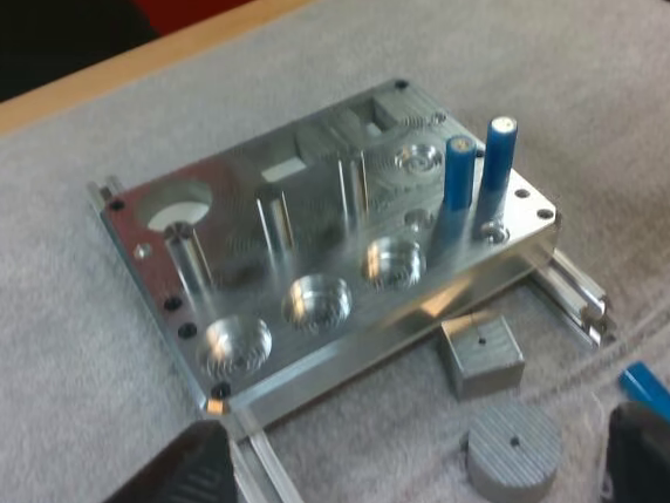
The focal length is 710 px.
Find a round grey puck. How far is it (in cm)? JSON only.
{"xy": [513, 455], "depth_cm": 37.9}
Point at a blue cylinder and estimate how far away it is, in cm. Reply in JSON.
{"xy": [462, 147], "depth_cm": 42.5}
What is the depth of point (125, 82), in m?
0.654
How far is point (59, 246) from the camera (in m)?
0.524
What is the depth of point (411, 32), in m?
0.689
